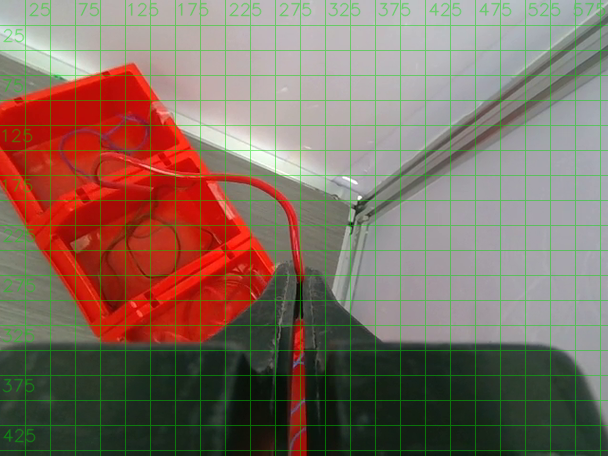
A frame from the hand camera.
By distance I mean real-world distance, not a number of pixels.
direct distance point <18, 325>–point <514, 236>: 480mm
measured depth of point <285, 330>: 88mm
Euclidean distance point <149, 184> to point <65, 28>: 216mm
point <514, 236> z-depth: 350mm
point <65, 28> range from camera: 476mm
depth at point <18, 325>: 410mm
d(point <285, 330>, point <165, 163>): 393mm
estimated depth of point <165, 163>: 442mm
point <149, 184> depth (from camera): 447mm
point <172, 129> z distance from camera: 456mm
